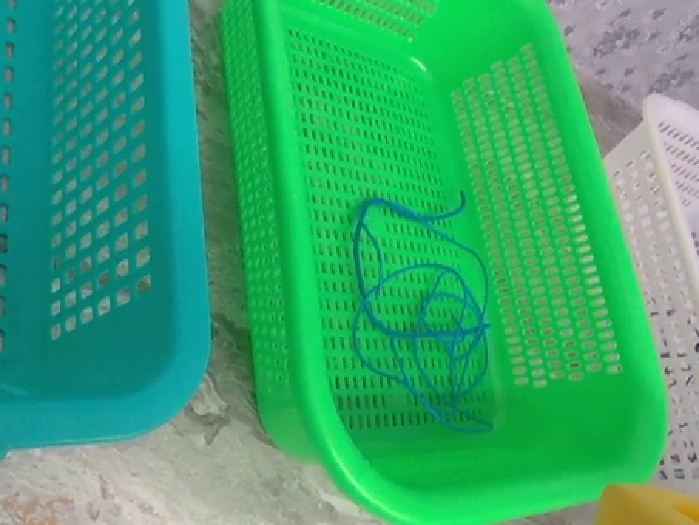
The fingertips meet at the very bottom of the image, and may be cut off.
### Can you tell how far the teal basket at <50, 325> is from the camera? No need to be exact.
262 mm

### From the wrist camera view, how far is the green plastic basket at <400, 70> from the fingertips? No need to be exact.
446 mm

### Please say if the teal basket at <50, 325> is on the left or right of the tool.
left

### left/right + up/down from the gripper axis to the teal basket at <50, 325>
left: 104 mm; down: 54 mm

